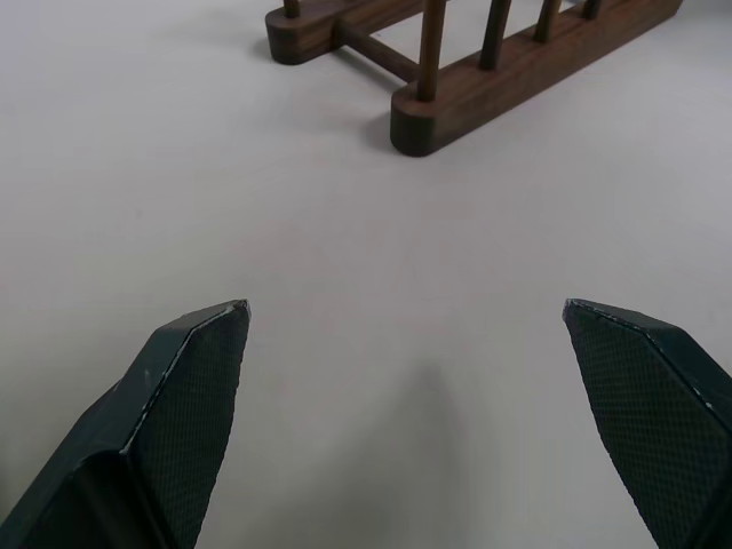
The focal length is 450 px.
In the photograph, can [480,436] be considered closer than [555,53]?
Yes

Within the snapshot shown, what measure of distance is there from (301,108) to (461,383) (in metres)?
0.148

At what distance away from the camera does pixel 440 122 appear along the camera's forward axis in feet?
0.607

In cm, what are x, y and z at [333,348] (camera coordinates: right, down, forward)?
(-0.9, 2.1, 13.3)

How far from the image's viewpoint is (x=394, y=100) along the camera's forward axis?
184mm

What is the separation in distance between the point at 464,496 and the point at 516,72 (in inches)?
6.93

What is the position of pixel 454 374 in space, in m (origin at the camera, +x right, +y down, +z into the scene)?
(0.025, 0.028, 0.129)

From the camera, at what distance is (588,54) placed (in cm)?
22.8

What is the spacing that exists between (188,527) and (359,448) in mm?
55

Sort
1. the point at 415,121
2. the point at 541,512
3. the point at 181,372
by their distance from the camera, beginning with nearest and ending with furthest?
the point at 181,372 < the point at 541,512 < the point at 415,121

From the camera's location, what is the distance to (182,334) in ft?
0.240

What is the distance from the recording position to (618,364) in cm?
8.1

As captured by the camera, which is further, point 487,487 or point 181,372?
point 487,487

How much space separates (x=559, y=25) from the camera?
8.68 inches

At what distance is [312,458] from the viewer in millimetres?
112

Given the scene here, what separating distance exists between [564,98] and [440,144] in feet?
0.247

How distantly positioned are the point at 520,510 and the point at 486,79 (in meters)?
0.167

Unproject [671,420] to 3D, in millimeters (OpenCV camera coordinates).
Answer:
(46, 21, 67)

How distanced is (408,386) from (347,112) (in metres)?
0.136

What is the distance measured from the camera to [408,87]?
0.189 m

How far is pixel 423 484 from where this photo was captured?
4.36 inches

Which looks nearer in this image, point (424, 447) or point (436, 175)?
point (424, 447)

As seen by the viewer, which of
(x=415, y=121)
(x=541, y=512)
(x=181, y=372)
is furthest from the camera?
(x=415, y=121)
